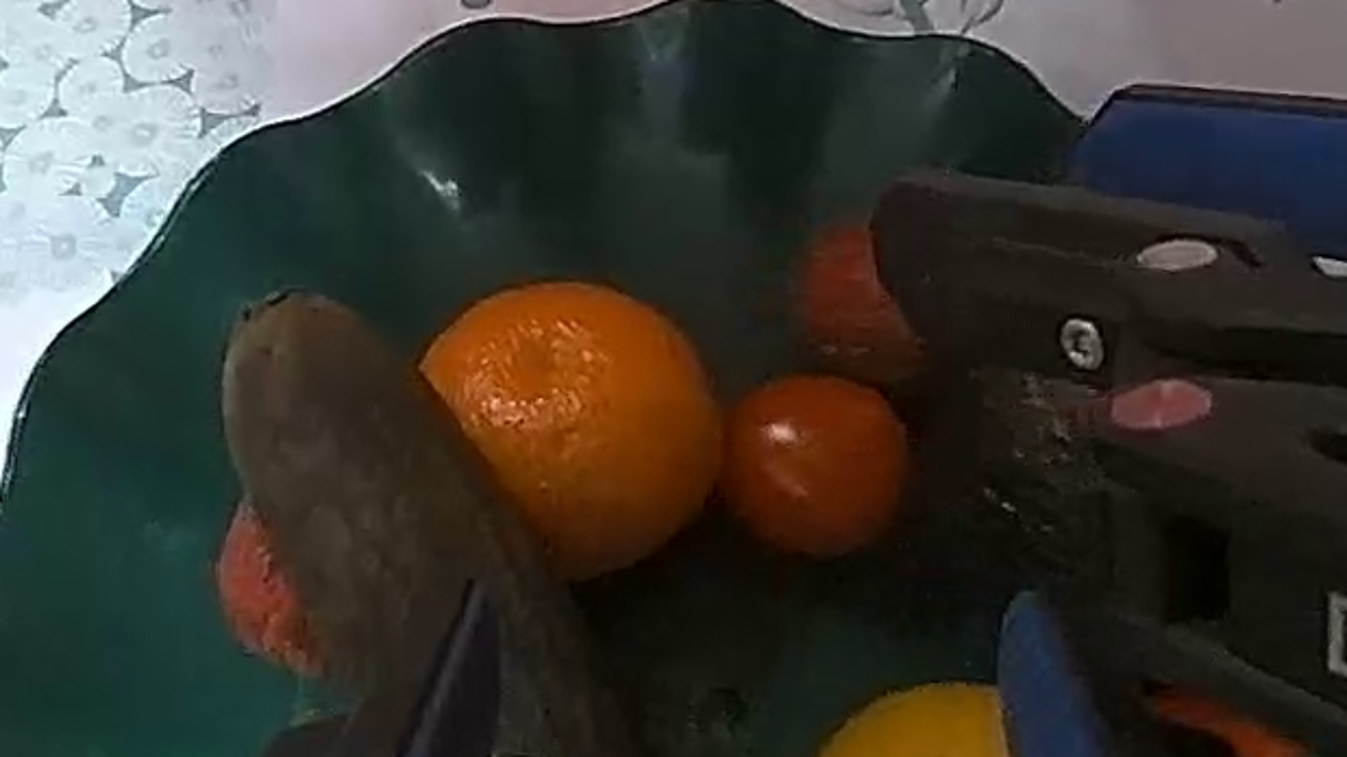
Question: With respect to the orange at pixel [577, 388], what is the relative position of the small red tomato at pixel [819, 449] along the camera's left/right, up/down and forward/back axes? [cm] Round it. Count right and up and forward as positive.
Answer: (+3, -1, +1)

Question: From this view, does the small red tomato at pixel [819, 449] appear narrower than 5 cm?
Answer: yes

